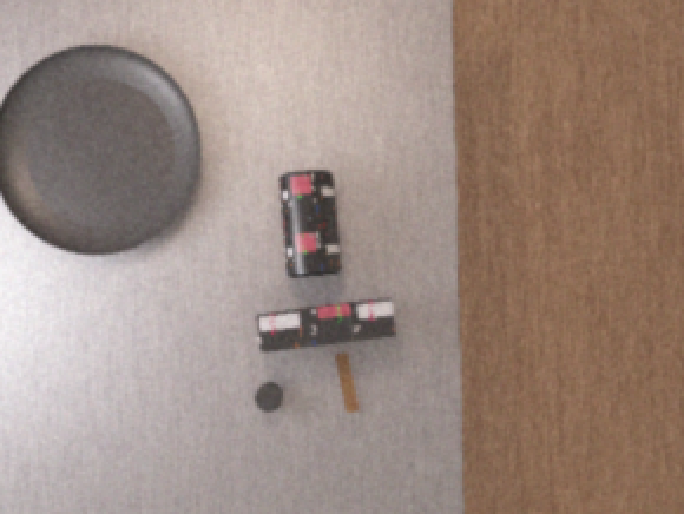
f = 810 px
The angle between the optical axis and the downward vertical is 3 deg.
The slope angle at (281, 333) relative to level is 0 deg.
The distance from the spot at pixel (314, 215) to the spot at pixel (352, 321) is 12.9 centimetres.
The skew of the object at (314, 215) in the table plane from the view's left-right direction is 85 deg.
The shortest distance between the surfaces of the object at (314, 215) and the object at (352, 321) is 3.5 centimetres.
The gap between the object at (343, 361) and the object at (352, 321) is 1.8 centimetres.
